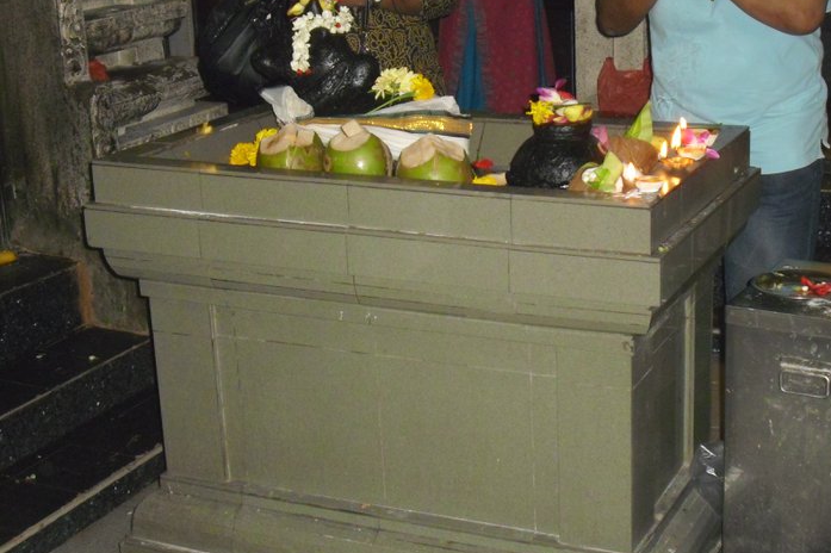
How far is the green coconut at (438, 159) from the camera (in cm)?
272.3
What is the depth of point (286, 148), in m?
2.78
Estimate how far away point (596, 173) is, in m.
2.53
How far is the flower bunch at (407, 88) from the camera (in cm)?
299.8
